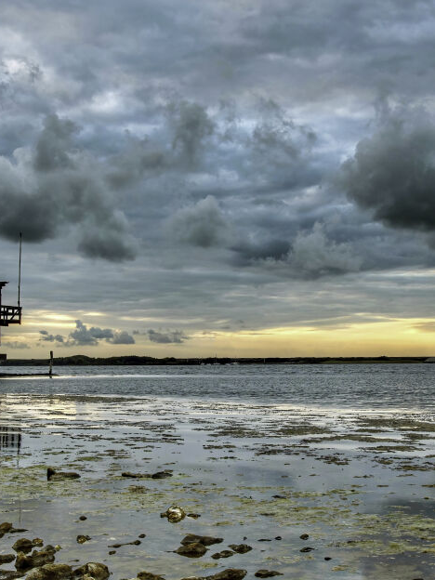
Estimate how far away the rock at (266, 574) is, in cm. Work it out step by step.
Opposite edges: (254, 574), (282, 574)
Physical span ~ 36.8 cm
Apparent span = 282 - 254 = 28 px
Focal length ~ 650 px
Depth = focal length * physical span / apparent span = 650 * 36.8 / 28 = 854.3 cm
